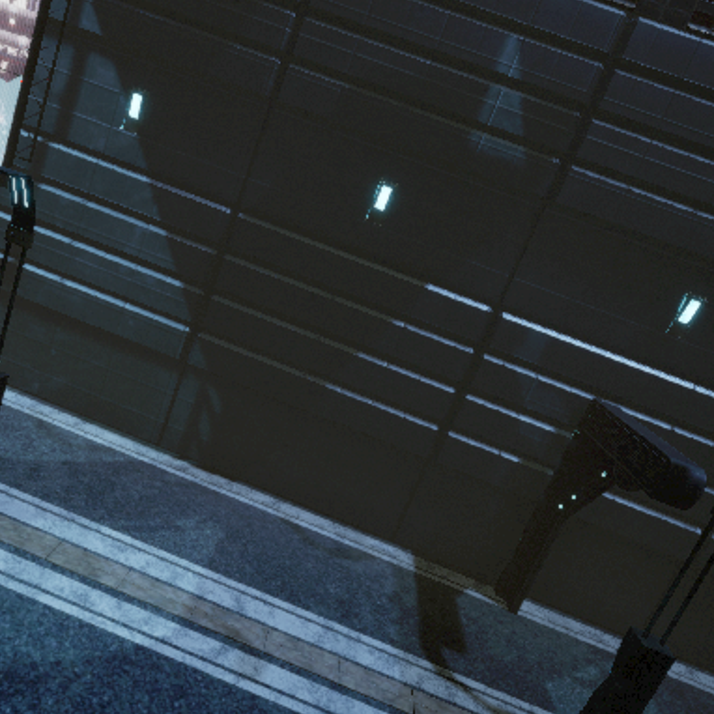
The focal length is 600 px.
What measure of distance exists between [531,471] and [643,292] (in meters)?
4.41

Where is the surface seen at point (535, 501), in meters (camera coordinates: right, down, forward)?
(3.87, 3.21, 13.84)

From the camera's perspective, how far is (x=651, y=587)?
14.4 m

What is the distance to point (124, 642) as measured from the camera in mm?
8289

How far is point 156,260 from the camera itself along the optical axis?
1290cm

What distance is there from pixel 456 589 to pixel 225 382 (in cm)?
692

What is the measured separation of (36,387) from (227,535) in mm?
6246

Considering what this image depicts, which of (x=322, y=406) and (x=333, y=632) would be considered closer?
(x=333, y=632)

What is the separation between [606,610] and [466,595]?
3.51 metres

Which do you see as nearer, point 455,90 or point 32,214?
point 32,214

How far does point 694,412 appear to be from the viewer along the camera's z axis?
13.3 m

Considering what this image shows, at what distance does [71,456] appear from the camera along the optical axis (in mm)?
12128

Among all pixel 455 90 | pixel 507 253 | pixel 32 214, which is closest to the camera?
pixel 32 214

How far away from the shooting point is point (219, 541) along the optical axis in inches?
454

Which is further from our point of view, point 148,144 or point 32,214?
point 148,144

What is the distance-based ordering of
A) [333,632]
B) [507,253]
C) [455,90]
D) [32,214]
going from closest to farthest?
[32,214] → [333,632] → [455,90] → [507,253]

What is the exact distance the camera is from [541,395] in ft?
43.7

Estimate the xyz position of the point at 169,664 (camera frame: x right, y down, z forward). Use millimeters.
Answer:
(-2686, 4352, 8274)

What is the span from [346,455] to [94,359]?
20.9ft

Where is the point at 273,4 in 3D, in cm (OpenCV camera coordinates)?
(-172, -711, 1186)

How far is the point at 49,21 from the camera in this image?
459 inches

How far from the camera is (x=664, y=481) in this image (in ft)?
32.2

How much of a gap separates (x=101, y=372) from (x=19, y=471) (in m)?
3.37
